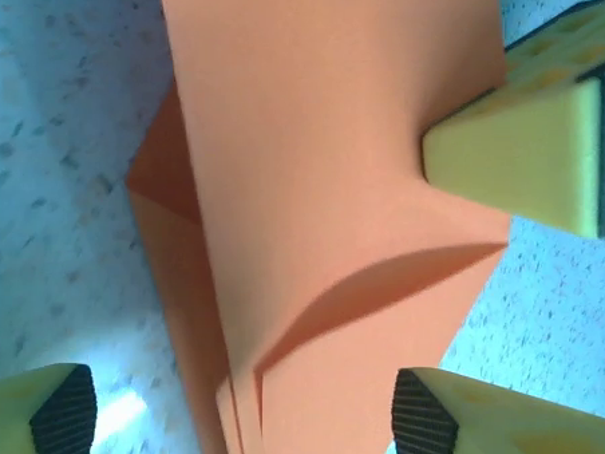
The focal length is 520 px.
TCP correction for the paper located at x=331, y=79 - 17 mm right, 47 mm up
the paper located at x=331, y=79 range from camera - 104 mm
